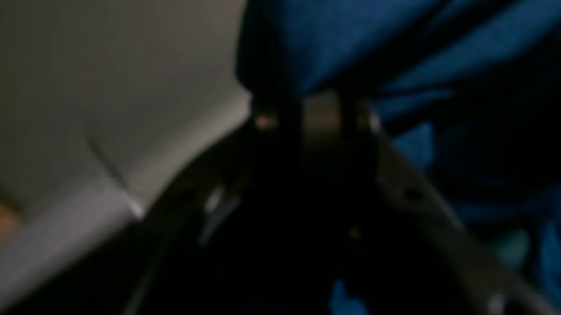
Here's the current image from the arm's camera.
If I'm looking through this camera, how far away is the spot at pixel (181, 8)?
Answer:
468mm.
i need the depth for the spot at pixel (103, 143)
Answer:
520mm.
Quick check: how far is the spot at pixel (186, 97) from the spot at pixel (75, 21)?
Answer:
164mm.
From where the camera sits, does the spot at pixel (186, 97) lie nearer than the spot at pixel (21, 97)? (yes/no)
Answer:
No.
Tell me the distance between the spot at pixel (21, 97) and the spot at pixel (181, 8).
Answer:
157mm.
